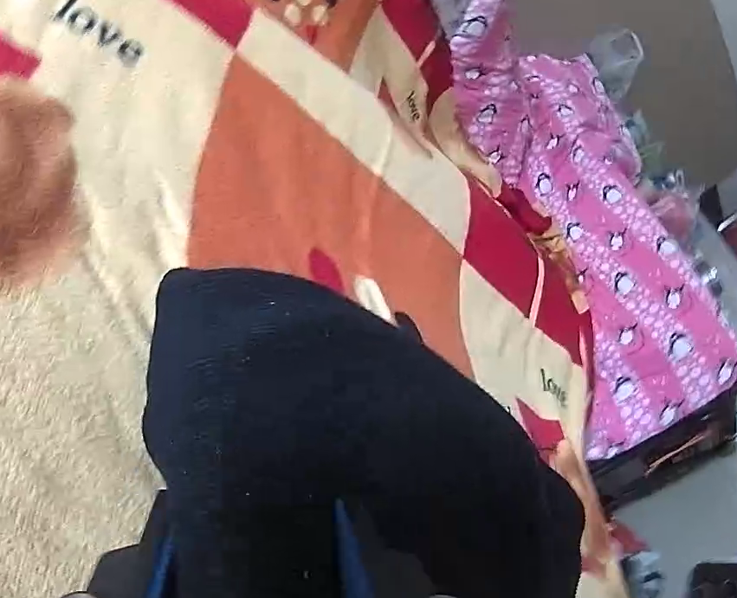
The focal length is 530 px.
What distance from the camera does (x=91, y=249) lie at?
16.2cm

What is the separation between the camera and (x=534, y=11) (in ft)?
4.517

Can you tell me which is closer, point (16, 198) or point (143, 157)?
point (16, 198)

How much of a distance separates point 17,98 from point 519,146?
1.226 m

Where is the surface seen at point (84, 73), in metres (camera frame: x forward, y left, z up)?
(0.211, 0.125, 0.113)

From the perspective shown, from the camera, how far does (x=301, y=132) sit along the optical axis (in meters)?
0.329

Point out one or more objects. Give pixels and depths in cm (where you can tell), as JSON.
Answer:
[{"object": "pink penguin-print quilt", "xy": [611, 204], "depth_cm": 114.5}, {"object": "pants", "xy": [334, 424]}]

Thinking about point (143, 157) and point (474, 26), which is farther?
point (474, 26)

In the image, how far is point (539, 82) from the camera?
1371 millimetres

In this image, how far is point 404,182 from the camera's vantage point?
40.4cm

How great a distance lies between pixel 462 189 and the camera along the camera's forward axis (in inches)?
18.66

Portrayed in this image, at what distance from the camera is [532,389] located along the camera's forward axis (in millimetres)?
498

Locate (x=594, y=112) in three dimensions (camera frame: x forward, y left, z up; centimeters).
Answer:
(134.6, -64.8, 53.3)

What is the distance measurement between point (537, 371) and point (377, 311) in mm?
276

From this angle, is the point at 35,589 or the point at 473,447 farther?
the point at 473,447

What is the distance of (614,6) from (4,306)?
1.796 meters

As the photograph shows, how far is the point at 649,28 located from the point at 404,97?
115.9 cm

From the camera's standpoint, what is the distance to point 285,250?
0.868 ft
